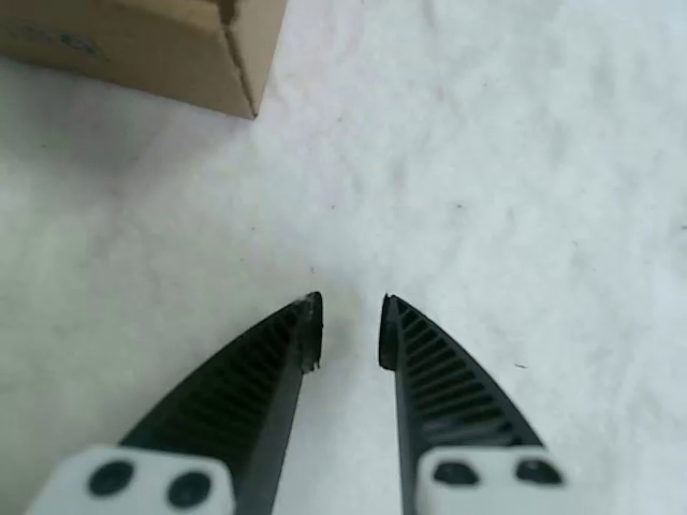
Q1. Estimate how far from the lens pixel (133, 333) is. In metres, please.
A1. 0.161 m

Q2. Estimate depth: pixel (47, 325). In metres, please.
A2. 0.157 m

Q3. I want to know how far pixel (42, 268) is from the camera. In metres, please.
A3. 0.157 m

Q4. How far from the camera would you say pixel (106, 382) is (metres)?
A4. 0.159 m

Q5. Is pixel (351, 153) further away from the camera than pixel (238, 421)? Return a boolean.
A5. True

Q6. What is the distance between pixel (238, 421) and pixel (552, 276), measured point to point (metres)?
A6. 0.140 m

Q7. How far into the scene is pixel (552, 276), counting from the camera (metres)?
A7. 0.189 m

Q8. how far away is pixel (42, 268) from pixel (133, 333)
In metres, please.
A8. 0.035 m

